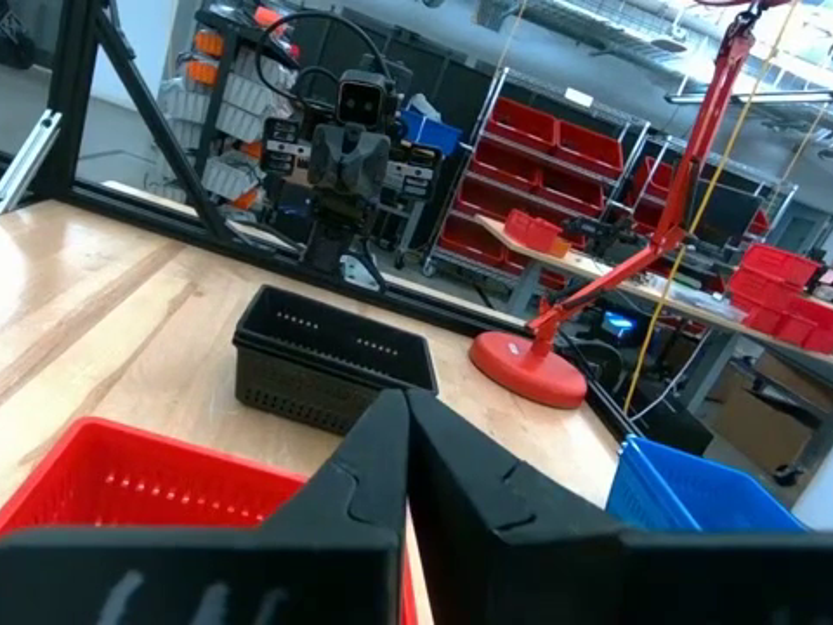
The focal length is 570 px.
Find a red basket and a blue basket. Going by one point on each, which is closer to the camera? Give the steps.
Red basket: at (590, 150), depth ≈ 404.2 cm
Blue basket: at (701, 493), depth ≈ 44.3 cm
Comparison: 44.3 < 404.2
Closer: blue basket
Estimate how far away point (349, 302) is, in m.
0.723
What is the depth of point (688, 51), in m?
4.345
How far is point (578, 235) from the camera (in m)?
3.135
